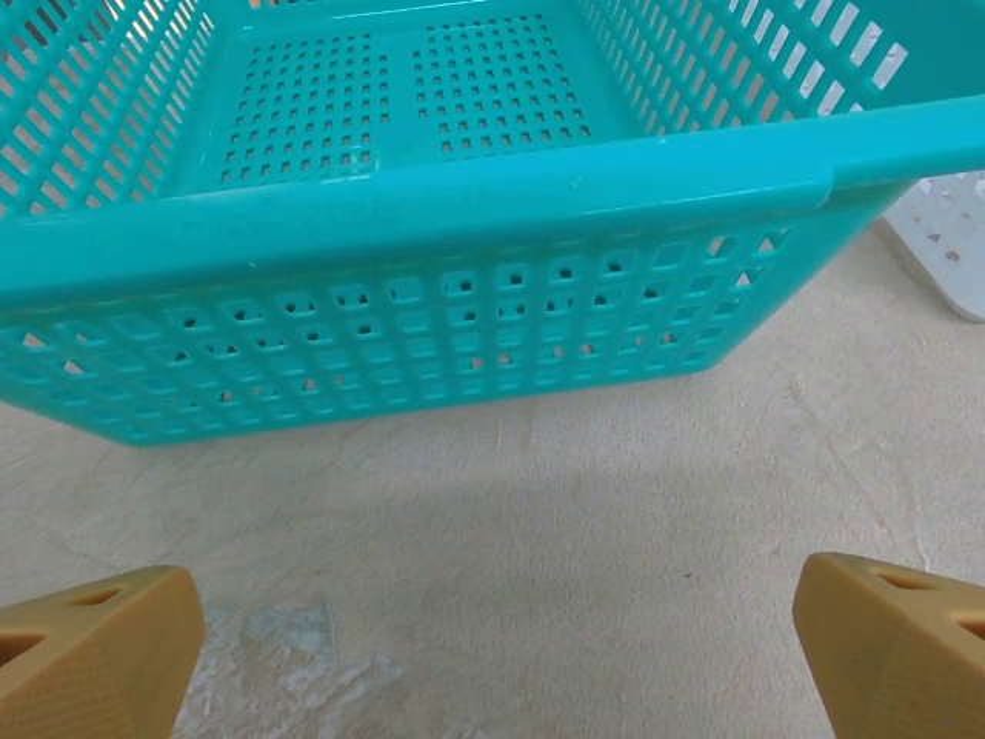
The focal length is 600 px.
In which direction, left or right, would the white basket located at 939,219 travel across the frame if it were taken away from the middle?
right
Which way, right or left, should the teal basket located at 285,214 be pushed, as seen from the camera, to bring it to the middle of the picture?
right
